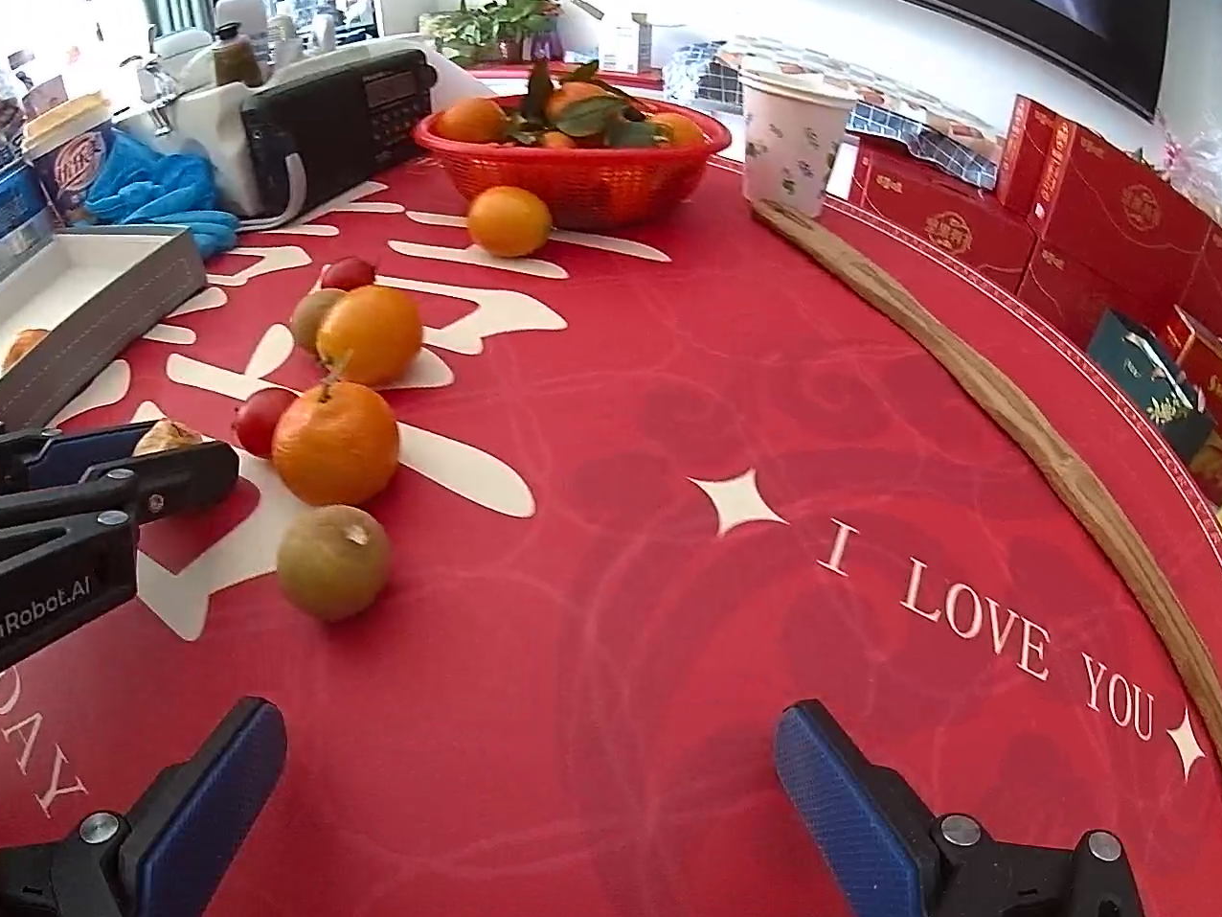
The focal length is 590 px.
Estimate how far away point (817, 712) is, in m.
0.100
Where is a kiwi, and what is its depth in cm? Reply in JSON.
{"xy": [311, 311], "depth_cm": 19.0}
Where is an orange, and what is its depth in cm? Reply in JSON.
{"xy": [338, 437], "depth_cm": 14.0}
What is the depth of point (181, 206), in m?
0.276
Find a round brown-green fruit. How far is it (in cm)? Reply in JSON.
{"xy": [332, 554], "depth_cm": 12.6}
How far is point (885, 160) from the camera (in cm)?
89.8
